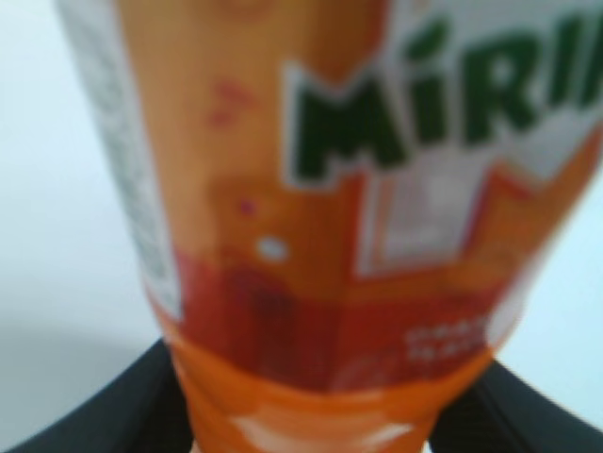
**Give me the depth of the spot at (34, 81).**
29.5 centimetres.

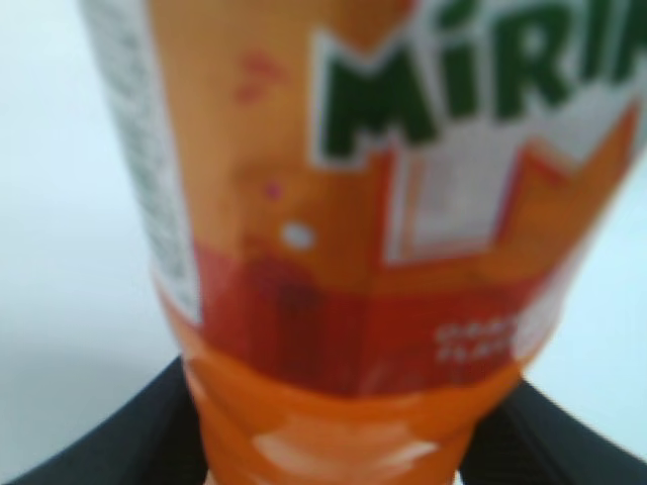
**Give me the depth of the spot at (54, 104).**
28.2 centimetres.

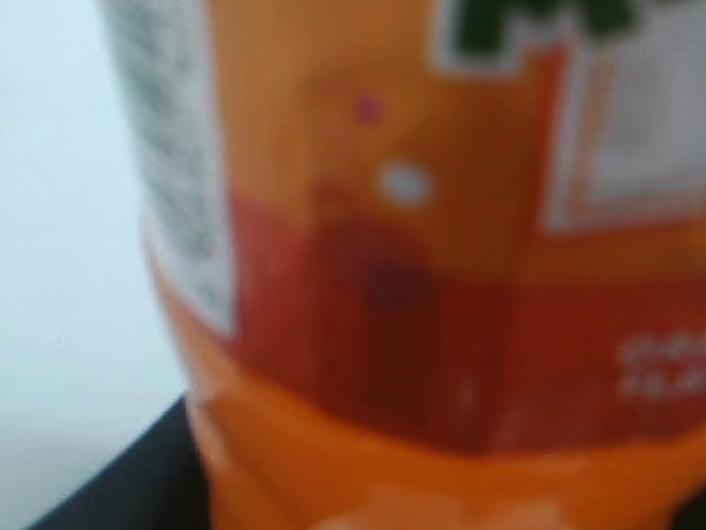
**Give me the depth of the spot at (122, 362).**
19.0 centimetres.

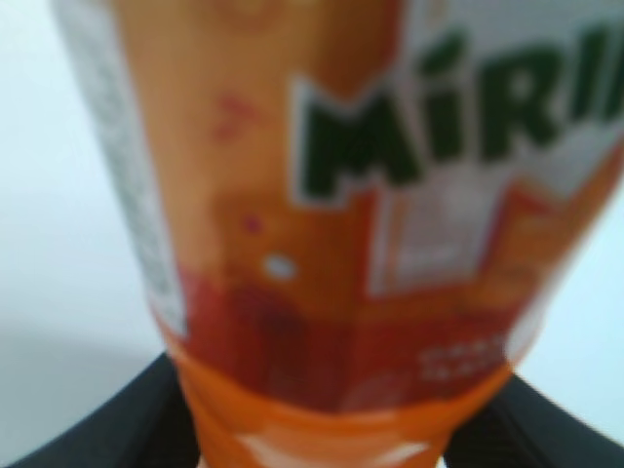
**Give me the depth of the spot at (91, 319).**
17.5 centimetres.

